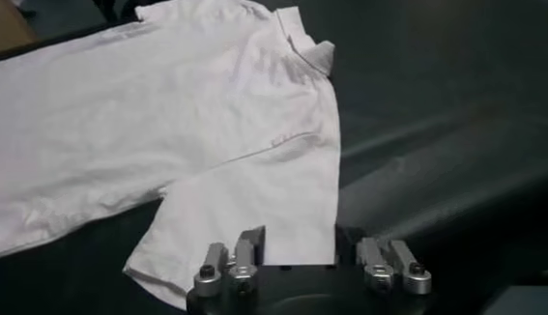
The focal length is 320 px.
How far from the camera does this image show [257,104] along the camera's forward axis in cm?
34.3

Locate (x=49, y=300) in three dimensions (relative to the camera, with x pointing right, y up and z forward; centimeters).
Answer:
(-16.6, -10.7, 24.0)

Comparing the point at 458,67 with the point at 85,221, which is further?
the point at 458,67

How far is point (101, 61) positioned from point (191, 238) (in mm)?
356

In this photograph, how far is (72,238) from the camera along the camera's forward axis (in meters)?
0.274

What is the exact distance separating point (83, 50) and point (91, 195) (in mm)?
318

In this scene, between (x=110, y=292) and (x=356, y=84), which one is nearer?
(x=110, y=292)

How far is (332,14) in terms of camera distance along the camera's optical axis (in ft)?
1.465

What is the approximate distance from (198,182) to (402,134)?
0.615 feet

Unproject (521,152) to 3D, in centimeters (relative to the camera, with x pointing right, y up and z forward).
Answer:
(19.9, 0.4, 24.6)

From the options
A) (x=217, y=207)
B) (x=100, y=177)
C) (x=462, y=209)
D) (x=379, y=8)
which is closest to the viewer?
(x=462, y=209)

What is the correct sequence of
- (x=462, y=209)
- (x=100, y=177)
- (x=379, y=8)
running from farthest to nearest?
1. (x=379, y=8)
2. (x=100, y=177)
3. (x=462, y=209)

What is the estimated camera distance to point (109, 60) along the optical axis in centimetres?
47.1

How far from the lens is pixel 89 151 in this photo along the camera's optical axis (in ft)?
1.122

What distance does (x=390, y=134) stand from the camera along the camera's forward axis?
284 millimetres

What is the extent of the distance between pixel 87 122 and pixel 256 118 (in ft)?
0.677

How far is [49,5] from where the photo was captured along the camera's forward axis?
10.587 ft

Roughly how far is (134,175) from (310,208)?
0.172 m

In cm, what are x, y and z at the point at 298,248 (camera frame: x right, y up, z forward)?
(2.0, -7.3, 25.4)

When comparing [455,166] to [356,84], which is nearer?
[455,166]

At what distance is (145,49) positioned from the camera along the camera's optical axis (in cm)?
47.2

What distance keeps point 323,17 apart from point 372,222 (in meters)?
0.324

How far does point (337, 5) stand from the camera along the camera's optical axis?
0.463 m
